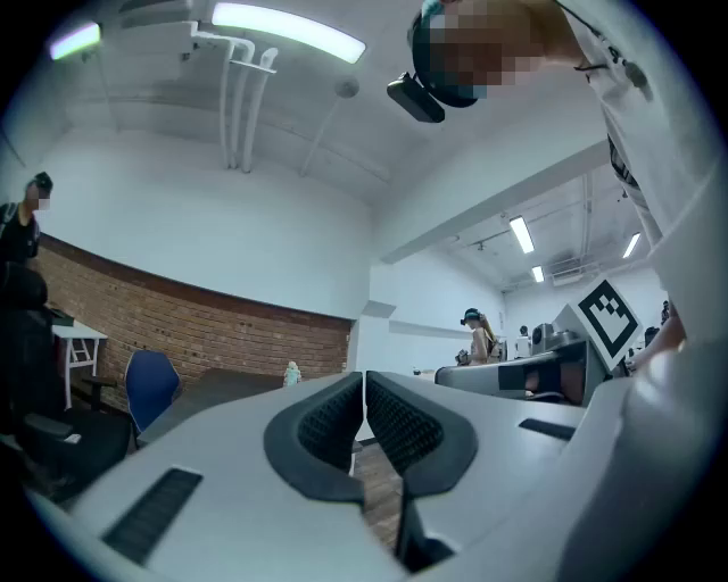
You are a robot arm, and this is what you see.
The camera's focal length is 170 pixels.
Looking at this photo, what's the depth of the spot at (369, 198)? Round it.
Its depth is about 8 ft.
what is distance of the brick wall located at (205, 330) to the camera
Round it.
It's roughly 4 ft from the lens.
